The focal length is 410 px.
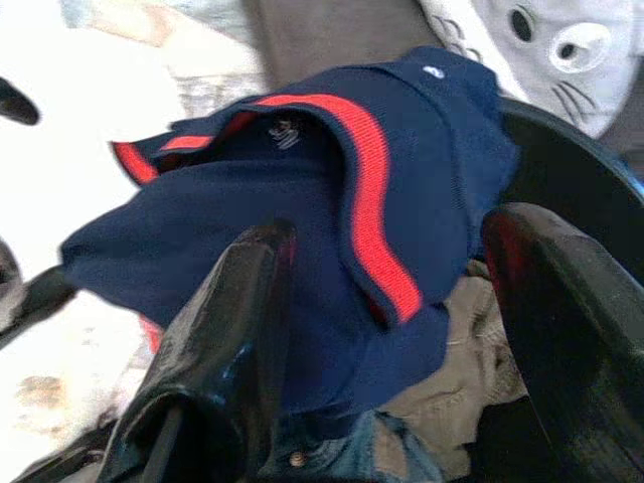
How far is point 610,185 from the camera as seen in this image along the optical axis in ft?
0.792

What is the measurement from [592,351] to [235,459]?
0.056 meters

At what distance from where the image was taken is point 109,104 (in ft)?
2.915

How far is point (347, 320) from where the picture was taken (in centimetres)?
12.6

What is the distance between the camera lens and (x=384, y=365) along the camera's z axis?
0.456 feet

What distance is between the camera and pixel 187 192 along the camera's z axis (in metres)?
0.141

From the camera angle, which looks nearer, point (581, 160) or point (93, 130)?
point (581, 160)

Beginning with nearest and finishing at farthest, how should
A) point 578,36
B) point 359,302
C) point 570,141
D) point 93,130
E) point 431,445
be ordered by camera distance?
point 359,302 < point 570,141 < point 431,445 < point 578,36 < point 93,130

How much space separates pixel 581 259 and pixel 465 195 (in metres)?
0.098

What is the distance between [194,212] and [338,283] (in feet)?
0.178

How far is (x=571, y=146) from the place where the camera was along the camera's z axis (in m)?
0.235

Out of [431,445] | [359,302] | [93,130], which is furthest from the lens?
[93,130]

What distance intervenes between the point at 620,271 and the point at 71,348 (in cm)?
85.3

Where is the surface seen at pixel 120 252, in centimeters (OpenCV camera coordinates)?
(-6.9, 0.5, 14.1)

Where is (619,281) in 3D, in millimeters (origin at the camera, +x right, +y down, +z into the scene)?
(47, 7, 64)

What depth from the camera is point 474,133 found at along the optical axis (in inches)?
6.79

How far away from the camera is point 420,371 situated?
161mm

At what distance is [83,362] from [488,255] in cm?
81.9

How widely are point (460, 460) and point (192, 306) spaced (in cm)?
33.7

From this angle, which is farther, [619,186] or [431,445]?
[431,445]

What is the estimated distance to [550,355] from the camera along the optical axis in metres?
0.071

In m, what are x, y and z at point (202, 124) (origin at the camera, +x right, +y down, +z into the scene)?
(-0.050, -0.047, 0.171)
